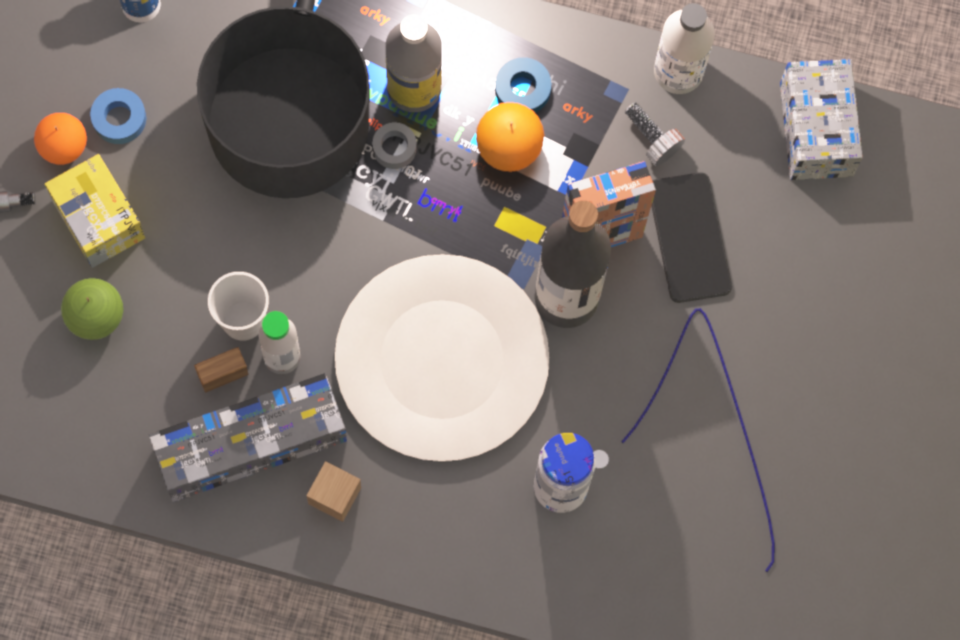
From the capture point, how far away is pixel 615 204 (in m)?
2.693

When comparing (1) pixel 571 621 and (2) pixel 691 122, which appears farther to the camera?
(2) pixel 691 122

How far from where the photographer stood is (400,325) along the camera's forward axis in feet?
9.220

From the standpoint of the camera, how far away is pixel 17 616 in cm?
353.2

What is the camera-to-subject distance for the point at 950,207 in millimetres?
2873

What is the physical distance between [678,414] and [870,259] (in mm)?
301

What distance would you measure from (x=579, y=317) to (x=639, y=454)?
17.3 centimetres

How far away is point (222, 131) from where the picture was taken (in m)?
2.874

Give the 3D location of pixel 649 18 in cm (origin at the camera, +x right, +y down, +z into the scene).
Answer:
(27.0, -48.0, 382.9)

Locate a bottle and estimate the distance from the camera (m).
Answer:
(684,49), 2.789 m

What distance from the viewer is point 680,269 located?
2834 mm

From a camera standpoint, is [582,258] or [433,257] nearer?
[582,258]

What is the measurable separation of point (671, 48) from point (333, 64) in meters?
0.413

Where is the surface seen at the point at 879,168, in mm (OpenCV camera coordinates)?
(480, -182, 2885)

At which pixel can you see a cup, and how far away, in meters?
(239,304), 2.813 meters

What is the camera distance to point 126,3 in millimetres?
2869

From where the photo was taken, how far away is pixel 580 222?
253.8 centimetres

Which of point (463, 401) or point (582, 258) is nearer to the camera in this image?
point (582, 258)

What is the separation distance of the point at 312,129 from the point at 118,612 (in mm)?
990
